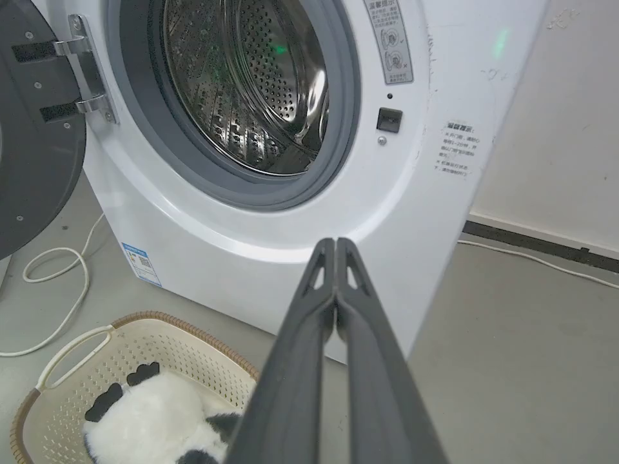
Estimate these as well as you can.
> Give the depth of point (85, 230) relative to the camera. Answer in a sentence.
That's 92.5 centimetres.
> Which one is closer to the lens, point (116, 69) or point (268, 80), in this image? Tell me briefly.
Going with point (116, 69).
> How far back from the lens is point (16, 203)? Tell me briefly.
44.8 centimetres.
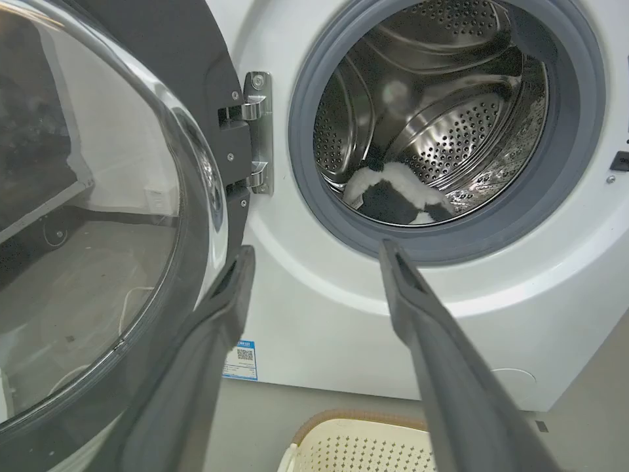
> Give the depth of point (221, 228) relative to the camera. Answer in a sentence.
That's 22.4 centimetres.
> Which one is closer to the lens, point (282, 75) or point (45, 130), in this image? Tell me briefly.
Going with point (45, 130).
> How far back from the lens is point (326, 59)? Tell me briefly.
32.2 centimetres.
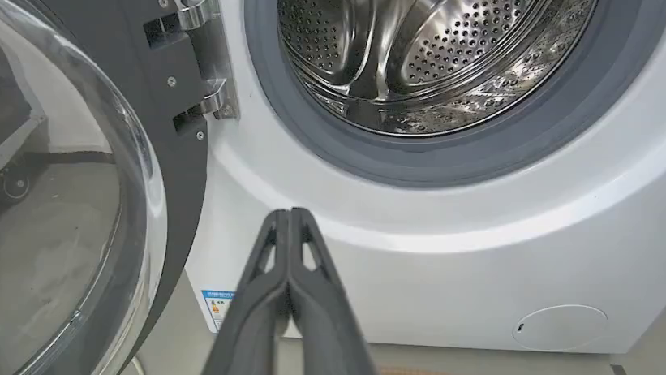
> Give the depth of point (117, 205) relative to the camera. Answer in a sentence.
That's 28.2 centimetres.
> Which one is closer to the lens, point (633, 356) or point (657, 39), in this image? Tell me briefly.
Going with point (657, 39).
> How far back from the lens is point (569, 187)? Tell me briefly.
43.4 centimetres.
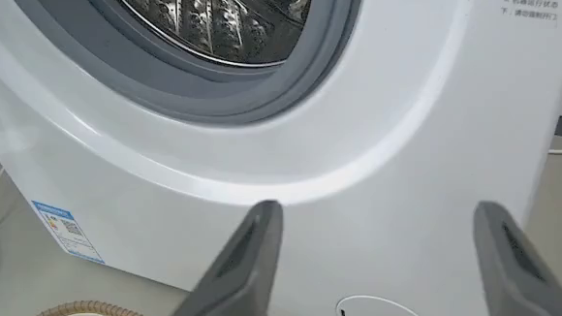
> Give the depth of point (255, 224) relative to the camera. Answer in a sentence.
That's 10.3 centimetres.
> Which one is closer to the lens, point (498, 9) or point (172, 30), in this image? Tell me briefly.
Going with point (498, 9).
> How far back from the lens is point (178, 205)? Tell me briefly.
52.5 centimetres.
